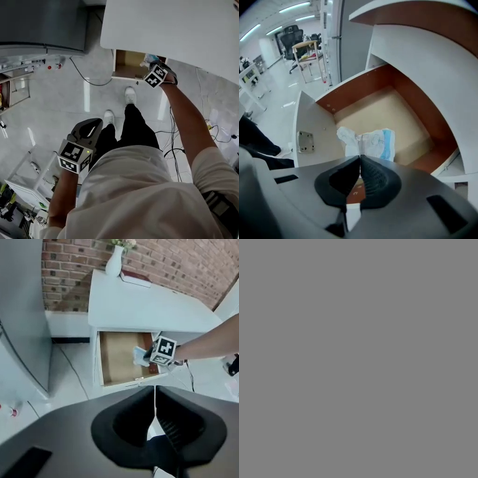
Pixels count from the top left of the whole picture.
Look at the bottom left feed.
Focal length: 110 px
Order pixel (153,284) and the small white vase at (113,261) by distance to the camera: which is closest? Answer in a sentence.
Between pixel (153,284) and the small white vase at (113,261), the one more in the foreground is the small white vase at (113,261).
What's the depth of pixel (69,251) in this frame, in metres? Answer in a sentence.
Relative to the camera, pixel (69,251) sits at a depth of 0.552 metres.
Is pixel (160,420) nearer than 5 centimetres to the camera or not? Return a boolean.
False
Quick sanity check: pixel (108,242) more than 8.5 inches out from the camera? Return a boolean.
True
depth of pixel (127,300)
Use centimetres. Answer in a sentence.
From where the picture was taken, pixel (127,300) is about 52.0 centimetres away.
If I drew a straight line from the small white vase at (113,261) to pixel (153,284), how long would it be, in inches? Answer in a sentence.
A string stretched from the small white vase at (113,261) to pixel (153,284) would measure 17.6 inches.
